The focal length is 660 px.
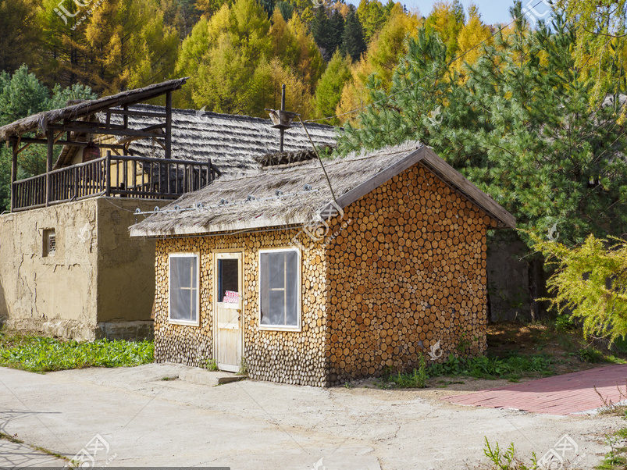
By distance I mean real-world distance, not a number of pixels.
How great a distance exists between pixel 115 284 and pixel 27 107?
1516 centimetres

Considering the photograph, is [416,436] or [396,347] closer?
[416,436]

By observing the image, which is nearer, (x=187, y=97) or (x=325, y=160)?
(x=325, y=160)

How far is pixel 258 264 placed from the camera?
33.1 feet

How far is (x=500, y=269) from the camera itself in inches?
582

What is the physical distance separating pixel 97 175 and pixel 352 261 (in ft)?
25.2

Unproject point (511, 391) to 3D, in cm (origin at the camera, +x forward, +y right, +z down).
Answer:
(864, 260, 206)

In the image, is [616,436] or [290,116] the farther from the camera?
[290,116]

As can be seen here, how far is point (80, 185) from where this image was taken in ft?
49.3

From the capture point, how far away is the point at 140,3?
38.2 m

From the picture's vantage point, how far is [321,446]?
6086 millimetres

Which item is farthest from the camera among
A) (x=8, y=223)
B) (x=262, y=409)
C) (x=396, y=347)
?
(x=8, y=223)

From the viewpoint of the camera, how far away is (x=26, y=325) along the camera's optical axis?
16.6 metres

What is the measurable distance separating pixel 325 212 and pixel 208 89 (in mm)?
28991

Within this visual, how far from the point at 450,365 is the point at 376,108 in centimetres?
625

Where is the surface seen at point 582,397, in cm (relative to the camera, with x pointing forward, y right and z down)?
(800, 328, 198)

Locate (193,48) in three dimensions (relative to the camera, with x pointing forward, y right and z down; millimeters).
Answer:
(40176, -7329, -11353)

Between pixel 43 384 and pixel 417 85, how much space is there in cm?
886

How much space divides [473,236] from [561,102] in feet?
10.2

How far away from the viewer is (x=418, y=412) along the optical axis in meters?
7.47

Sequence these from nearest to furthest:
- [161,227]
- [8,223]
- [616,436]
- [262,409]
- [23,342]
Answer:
[616,436], [262,409], [161,227], [23,342], [8,223]

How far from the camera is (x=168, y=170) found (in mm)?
15087

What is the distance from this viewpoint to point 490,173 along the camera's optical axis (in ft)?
39.7
